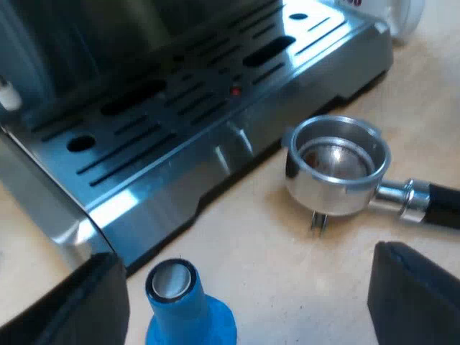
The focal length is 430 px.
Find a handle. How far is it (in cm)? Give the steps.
Position in the image: (443, 210)
Opposite edges: (441, 225), (447, 188)
Span in pixels = sqrt((447 - 441)^2 + (225 - 188)^2) = 37 px
True span ≈ 2.3 cm
Distance = focal length * true span / span in pixels = 430 * 2.3 / 37 = 26.7 cm
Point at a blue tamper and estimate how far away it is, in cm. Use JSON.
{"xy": [189, 318], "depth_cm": 20.7}
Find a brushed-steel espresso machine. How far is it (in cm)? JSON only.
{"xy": [155, 100], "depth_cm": 32.2}
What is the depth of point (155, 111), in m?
0.31
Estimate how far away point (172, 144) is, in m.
0.29
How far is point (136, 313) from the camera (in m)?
0.27
